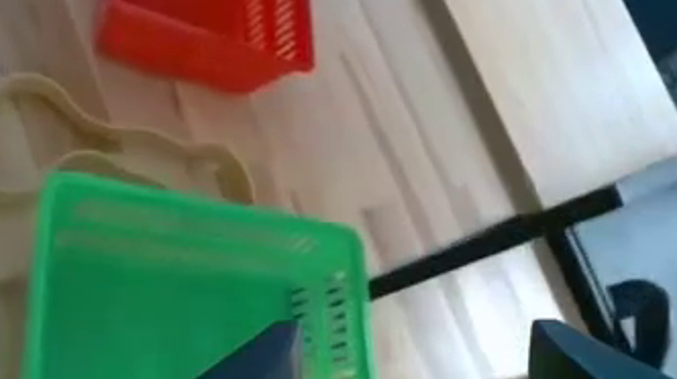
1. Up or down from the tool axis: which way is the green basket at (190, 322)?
Down
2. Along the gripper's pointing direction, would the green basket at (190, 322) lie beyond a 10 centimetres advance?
Yep
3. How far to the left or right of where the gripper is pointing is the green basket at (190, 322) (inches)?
3.9 inches left
